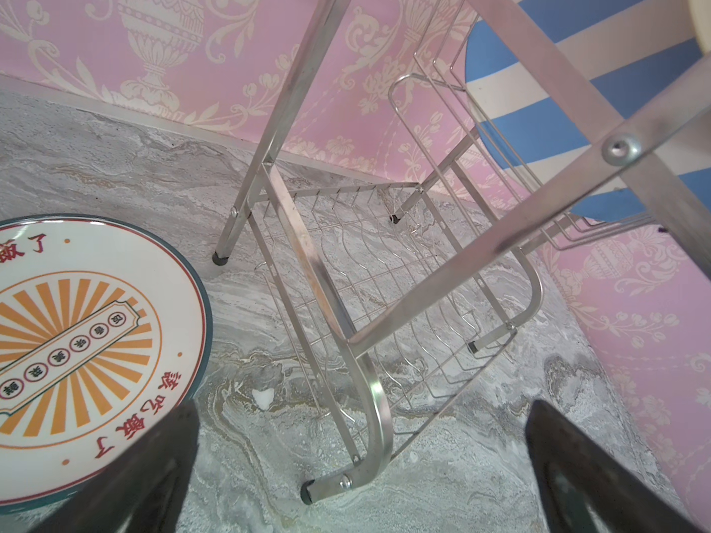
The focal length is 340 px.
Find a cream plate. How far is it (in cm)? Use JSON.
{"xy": [49, 321], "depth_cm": 25.9}
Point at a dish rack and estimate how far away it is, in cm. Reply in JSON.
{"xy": [401, 274], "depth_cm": 52.8}
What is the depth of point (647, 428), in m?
0.69
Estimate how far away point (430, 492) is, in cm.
35.7
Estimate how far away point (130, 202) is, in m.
0.35
